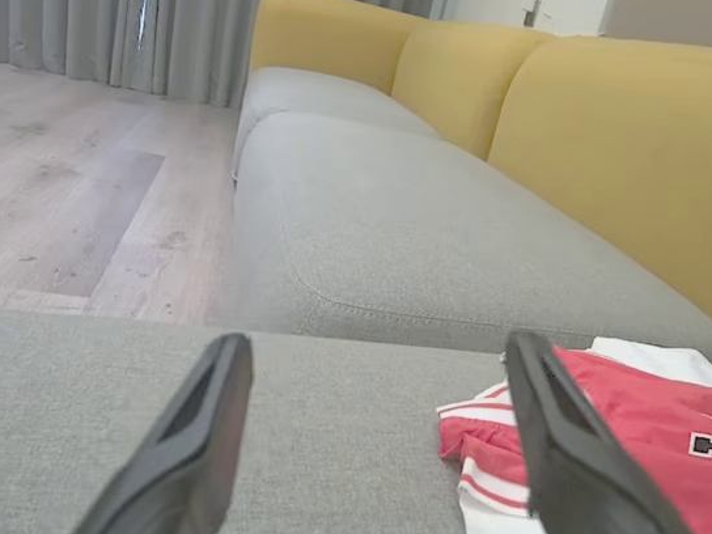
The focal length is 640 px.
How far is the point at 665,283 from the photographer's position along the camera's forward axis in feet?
3.040

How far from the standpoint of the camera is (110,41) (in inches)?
132.07

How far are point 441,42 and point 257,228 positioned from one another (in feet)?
5.032

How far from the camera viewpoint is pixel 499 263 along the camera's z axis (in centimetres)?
71.7

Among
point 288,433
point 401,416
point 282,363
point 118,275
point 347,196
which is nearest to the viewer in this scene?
point 288,433

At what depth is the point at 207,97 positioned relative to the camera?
138.47 inches

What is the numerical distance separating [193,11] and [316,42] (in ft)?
3.392

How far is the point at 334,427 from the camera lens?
0.320 m

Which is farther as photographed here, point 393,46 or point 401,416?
point 393,46

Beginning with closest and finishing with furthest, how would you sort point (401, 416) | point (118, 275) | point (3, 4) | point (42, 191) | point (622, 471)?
point (622, 471), point (401, 416), point (118, 275), point (42, 191), point (3, 4)

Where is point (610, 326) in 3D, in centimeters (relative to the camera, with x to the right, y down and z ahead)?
(27.1, 6.4, 66.9)

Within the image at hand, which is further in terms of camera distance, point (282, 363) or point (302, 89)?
point (302, 89)

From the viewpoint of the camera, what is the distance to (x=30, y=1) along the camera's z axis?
3.238m

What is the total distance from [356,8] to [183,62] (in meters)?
1.172

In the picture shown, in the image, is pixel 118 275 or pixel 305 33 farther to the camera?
pixel 305 33

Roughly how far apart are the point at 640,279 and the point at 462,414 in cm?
59.3

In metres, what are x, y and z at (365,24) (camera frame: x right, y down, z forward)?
(0.045, -0.985, 2.653)

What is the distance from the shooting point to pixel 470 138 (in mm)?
1755

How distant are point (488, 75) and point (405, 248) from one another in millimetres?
1157

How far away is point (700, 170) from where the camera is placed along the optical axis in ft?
2.977

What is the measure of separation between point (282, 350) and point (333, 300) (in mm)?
206

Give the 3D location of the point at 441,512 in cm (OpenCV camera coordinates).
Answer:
(3.8, 10.7, 27.3)

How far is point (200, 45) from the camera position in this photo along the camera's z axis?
11.216 feet
